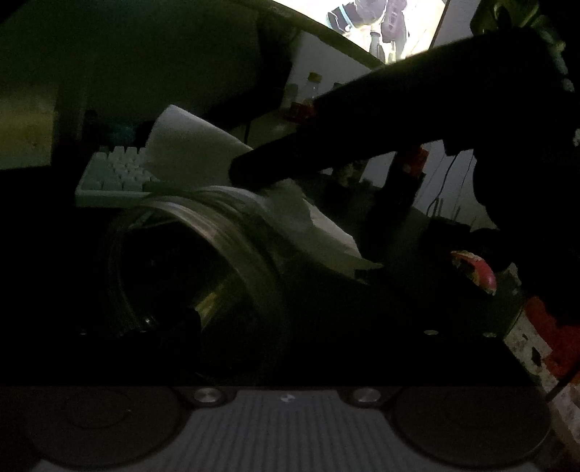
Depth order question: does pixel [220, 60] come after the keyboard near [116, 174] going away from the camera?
Yes

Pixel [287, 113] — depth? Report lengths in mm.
Somewhere near 590 millimetres.

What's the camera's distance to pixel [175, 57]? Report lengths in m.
Pixel [175, 57] sits about 0.42 metres away.

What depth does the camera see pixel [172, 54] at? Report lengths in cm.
41 centimetres from the camera.

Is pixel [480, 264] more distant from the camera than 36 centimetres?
Yes

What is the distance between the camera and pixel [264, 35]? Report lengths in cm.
Looks like 47 centimetres.

